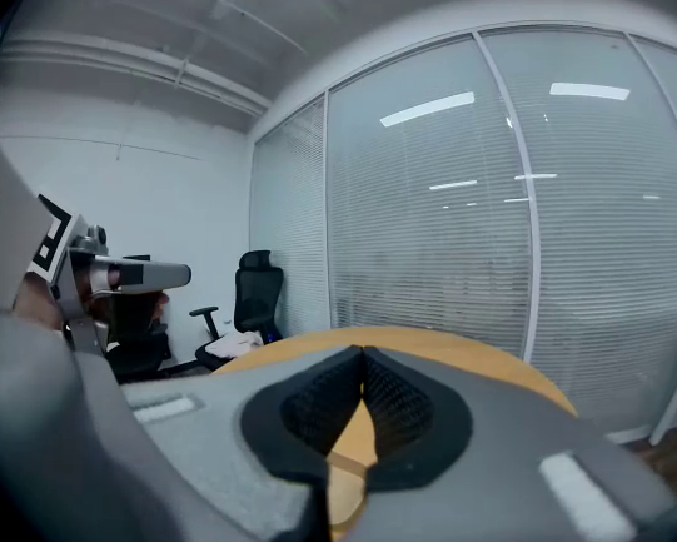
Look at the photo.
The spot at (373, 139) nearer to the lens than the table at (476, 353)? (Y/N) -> N
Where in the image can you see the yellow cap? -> This image doesn't seem to have a yellow cap in it.
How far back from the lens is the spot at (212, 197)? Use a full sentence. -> Judging by eye, the spot at (212, 197) is 1.75 m from the camera.
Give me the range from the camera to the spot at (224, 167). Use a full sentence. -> From the viewpoint of this photo, the spot at (224, 167) is 1.80 m away.
